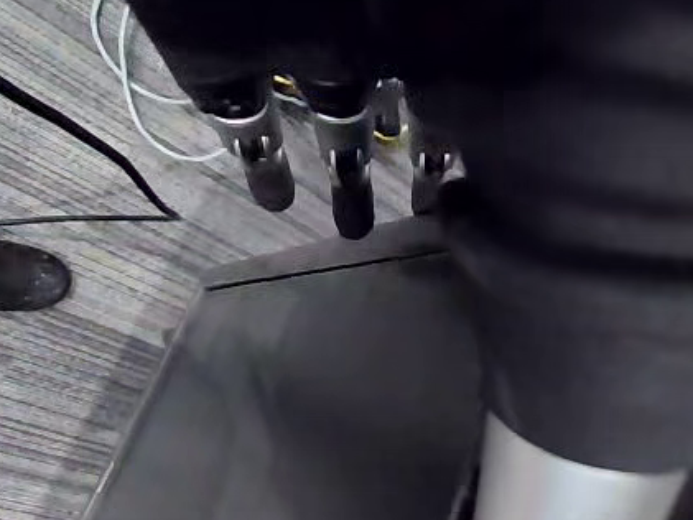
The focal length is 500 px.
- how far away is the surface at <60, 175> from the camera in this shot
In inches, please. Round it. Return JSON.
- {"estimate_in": 23}
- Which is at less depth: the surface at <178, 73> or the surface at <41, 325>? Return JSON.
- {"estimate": "surface at <178, 73>"}
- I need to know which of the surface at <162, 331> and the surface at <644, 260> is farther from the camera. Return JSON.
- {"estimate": "surface at <162, 331>"}
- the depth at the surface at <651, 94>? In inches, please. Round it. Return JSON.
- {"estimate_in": 2}
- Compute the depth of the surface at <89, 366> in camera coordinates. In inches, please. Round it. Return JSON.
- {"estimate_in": 22}
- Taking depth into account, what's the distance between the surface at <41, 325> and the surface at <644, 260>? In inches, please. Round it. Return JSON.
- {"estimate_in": 24}
